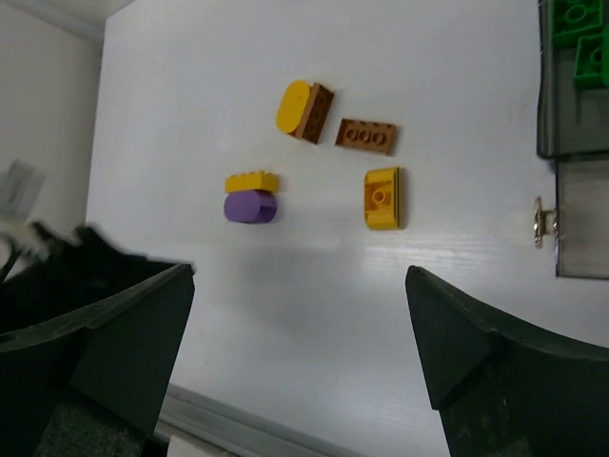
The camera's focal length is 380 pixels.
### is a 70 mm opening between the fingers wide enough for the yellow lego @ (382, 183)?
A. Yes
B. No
A

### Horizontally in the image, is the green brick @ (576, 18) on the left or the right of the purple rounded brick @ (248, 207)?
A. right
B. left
A

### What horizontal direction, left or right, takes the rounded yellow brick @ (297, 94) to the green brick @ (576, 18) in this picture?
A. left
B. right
B

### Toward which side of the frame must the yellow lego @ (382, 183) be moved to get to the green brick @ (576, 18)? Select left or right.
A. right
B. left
A

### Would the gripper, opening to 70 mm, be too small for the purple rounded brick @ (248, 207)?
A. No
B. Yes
A

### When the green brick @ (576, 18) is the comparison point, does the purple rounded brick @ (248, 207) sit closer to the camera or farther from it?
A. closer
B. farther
B

